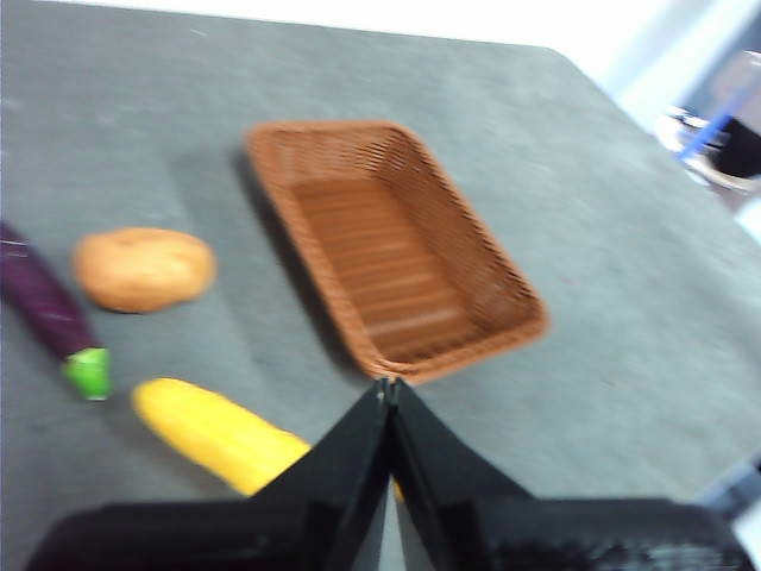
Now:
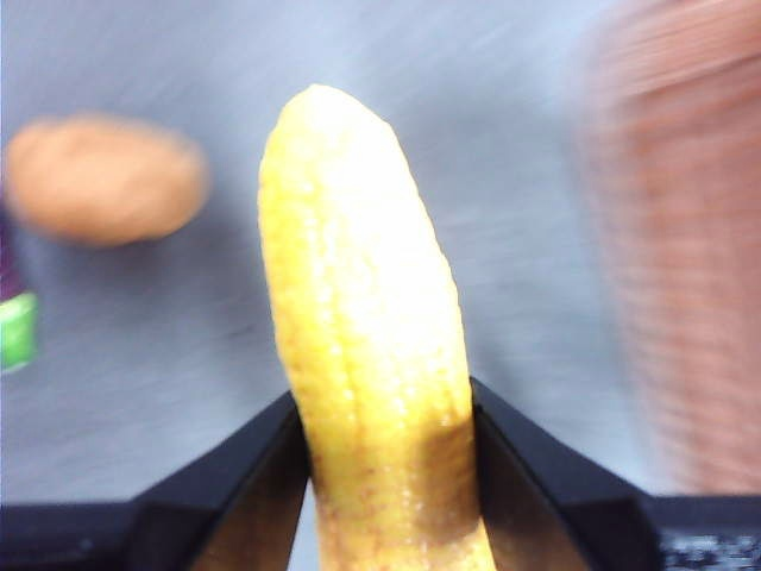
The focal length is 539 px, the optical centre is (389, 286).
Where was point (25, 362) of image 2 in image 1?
[103, 396]
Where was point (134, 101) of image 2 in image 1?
[149, 222]
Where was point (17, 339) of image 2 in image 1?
[97, 379]
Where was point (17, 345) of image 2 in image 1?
[97, 383]
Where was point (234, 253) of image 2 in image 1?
[238, 311]
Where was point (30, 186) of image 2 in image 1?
[93, 275]
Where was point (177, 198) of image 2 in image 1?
[194, 269]
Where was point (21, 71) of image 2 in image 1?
[66, 213]
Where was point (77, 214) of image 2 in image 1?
[127, 289]
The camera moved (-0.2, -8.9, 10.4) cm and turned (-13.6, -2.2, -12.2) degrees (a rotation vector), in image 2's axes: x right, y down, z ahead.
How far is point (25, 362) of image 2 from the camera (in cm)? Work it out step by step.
Match in image 1: (103, 396)
Lens distortion: small
With the camera's turn undone = (103, 396) rotated by (13.6, 2.2, 12.2) degrees = (128, 208)
Parallax in y = 208 - 362 = -154 px
Pixels from centre = 208 - 286 = -78 px
Depth = (focal length · move down - pixels from centre · move ahead) / parallax = (539 · (-8.9) - (-78) · 10.4) / (-154) = (-4797.1 - (-811.2)) / (-154) = -3985.9 / (-154) = 25.9 cm
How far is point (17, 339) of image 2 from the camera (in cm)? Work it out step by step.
Match in image 1: (97, 379)
Lens distortion: small
With the camera's turn undone = (97, 379) rotated by (13.6, 2.2, 12.2) degrees = (124, 190)
Parallax in y = 190 - 339 = -149 px
Pixels from centre = 190 - 286 = -96 px
Depth = (focal length · move down - pixels from centre · move ahead) / parallax = (539 · (-8.9) - (-96) · 10.4) / (-149) = (-4797.1 - (-998.4)) / (-149) = -3798.7 / (-149) = 25.5 cm
